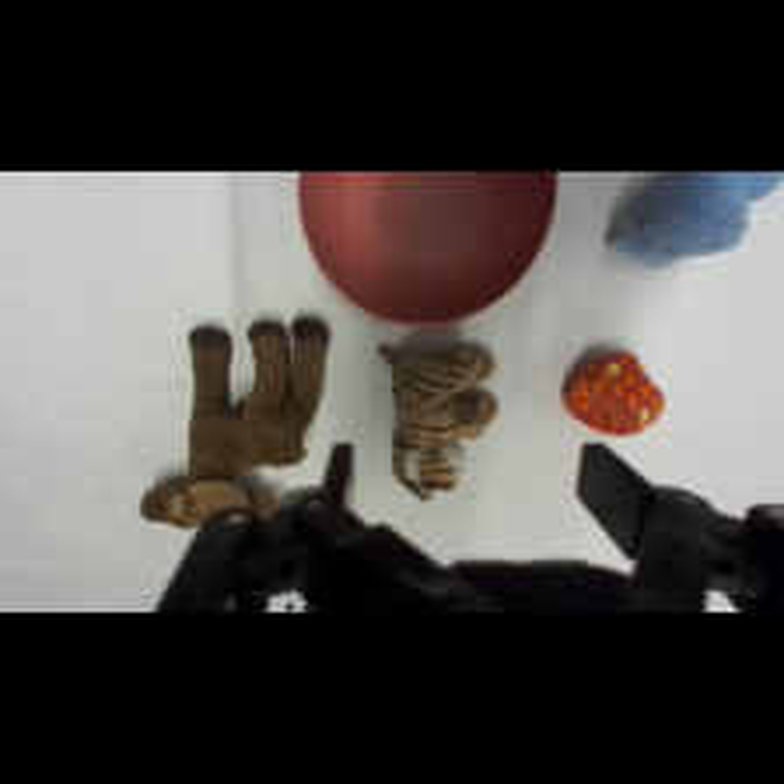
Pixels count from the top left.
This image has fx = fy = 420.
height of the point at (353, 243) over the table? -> It's 1.7 centimeters up.
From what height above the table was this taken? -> It's 38.2 centimeters up.
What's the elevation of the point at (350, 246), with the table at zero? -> It's 2.1 centimeters up.
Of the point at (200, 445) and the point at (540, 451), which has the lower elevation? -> The point at (540, 451) is lower.
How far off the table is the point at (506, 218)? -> It's 2.5 centimeters up.
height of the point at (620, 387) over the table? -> Its height is 4.7 centimeters.
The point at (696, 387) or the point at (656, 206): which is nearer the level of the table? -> The point at (696, 387) is lower.
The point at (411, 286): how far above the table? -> It's 2.0 centimeters up.
